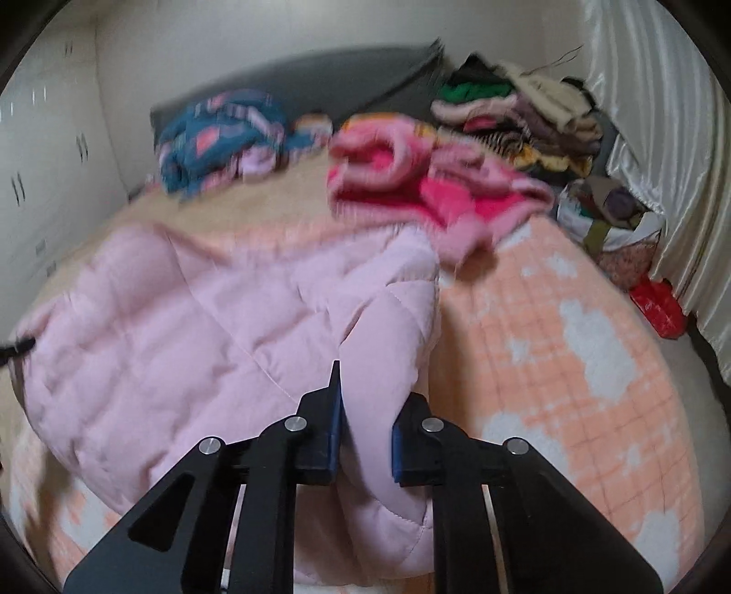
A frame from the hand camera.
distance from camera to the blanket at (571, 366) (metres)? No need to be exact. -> approximately 0.23 metres
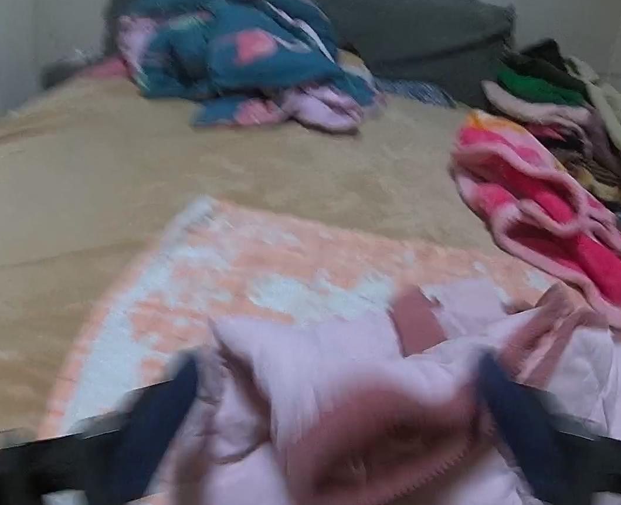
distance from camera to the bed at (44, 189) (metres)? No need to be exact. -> approximately 0.54 metres
